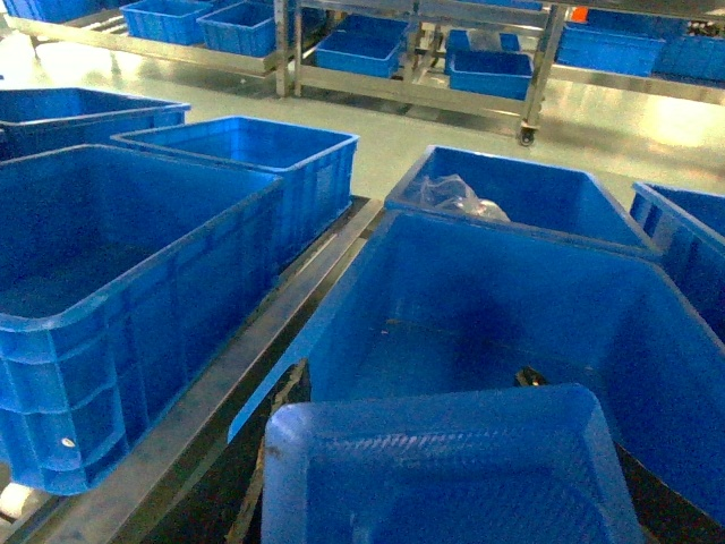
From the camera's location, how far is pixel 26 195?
0.59m

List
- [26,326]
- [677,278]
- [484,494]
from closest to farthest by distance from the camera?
[484,494]
[26,326]
[677,278]

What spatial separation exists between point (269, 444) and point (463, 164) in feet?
3.23

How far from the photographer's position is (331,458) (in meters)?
0.06

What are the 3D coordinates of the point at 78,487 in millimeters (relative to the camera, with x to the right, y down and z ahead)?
(-226, 158, 351)

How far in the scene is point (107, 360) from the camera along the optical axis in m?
0.34

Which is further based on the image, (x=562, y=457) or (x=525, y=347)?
(x=525, y=347)

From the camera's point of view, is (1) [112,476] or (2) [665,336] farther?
(2) [665,336]

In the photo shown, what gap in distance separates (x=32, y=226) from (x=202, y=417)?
0.40 meters

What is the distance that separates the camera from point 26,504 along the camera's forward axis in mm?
355

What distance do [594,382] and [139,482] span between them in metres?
0.50

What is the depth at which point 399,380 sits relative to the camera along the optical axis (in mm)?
536

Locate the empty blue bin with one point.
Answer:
[475, 329]

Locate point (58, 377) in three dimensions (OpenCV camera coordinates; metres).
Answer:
(-0.212, 0.064, 0.308)

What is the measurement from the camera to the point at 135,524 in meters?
0.33

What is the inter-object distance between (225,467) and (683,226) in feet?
2.65

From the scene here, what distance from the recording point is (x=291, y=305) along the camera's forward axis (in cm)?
61.4

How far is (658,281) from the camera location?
19.22 inches
